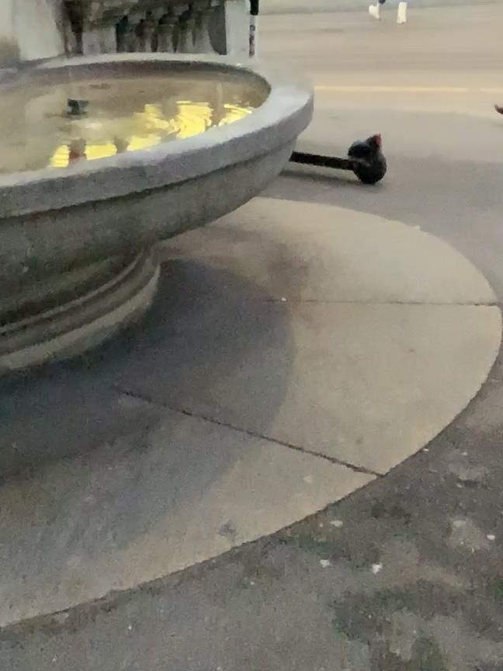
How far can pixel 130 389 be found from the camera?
3874mm

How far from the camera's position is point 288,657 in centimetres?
252

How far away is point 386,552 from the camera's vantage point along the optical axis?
2930 millimetres

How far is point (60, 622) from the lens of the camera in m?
2.65

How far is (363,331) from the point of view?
4332 mm

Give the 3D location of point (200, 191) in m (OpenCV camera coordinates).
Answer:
(-0.16, -0.45, 3.84)

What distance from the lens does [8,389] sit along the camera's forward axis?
12.7ft

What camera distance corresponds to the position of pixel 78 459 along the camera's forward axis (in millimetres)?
3408

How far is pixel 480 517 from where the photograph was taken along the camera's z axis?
10.1 feet

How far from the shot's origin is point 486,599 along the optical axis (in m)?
2.72
